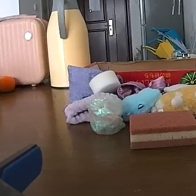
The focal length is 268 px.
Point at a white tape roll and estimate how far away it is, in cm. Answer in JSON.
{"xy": [104, 82], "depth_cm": 53.7}
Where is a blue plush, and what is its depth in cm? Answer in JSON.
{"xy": [142, 103], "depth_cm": 47.6}
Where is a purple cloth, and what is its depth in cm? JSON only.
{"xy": [81, 82], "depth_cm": 60.1}
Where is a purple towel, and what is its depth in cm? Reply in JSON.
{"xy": [77, 110], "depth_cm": 49.5}
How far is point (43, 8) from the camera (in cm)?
402.7
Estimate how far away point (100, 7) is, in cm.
507.7
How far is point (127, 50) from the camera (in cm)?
522.7
